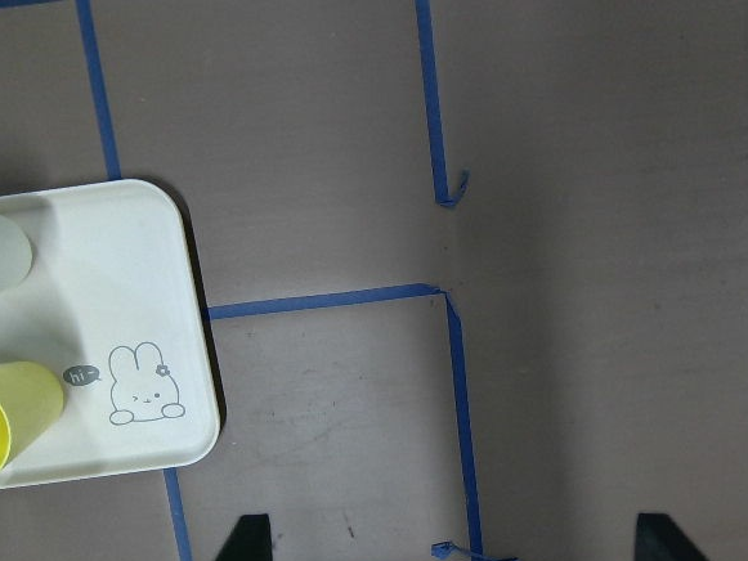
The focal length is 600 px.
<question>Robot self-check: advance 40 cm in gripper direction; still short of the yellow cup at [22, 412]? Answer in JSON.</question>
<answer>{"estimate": false}</answer>
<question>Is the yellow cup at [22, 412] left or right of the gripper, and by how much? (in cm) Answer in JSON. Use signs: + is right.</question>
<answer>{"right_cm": -28.0}</answer>
